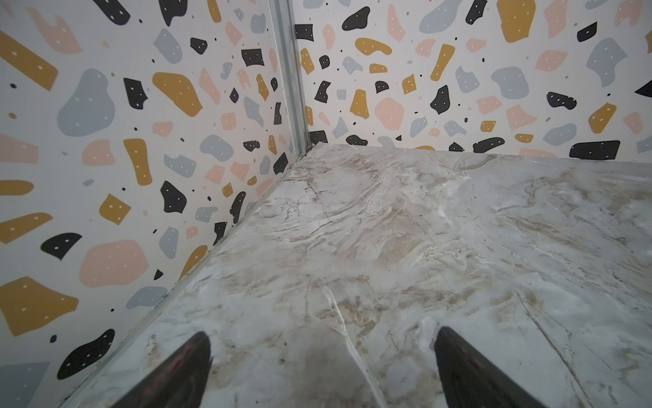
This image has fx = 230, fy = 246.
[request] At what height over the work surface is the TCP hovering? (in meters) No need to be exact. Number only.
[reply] 0.11
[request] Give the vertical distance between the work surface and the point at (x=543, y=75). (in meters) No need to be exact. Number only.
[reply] 0.11
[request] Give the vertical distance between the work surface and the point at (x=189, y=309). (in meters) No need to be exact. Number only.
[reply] 0.00
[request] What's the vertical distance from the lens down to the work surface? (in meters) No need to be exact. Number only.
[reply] 0.20
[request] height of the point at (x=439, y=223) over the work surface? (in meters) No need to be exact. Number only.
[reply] 0.00
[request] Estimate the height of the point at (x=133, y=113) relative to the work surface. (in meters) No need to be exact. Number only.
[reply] 0.15
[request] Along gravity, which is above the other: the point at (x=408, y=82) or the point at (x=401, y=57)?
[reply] point at (x=401, y=57)
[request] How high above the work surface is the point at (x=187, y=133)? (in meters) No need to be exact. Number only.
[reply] 0.11
